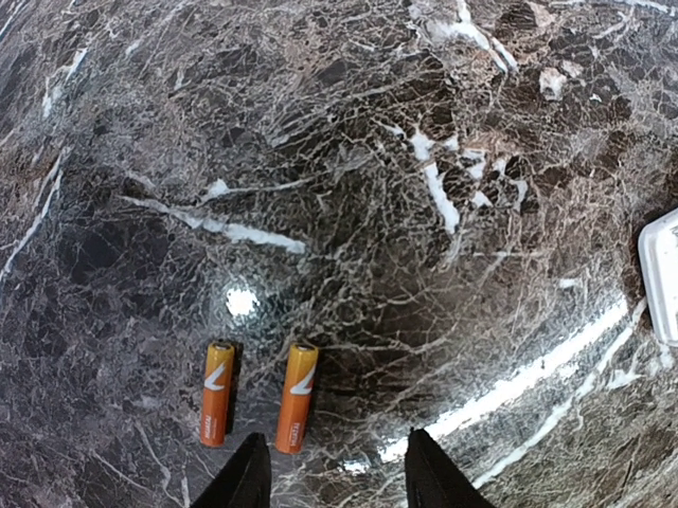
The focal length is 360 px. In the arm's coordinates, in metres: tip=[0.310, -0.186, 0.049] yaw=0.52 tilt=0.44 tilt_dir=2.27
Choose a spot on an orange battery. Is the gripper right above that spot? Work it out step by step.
Orange battery: at (302, 362)
Spot straight below the gripper: (346, 399)
Offset right in the picture ≈ -0.014 m
Offset up in the picture ≈ 0.017 m
Picture right, in the arm's axes = (cos(yaw), sin(yaw)) = (cos(0.52), sin(0.52)) = (0.868, 0.497)
Picture up, in the arm's axes = (-sin(yaw), cos(yaw)) = (-0.497, 0.868)
Move = offset right * picture right + offset up * picture up = -0.014 * (0.868, 0.497) + 0.017 * (-0.497, 0.868) = (-0.021, 0.008) m
Target = tip + move = (0.310, -0.186) + (-0.021, 0.008) = (0.289, -0.178) m
Distance to move = sqrt((-0.021)^2 + 0.008^2) = 0.022 m
Lined up (within 0.02 m)? 0.022 >= 0.02, so no
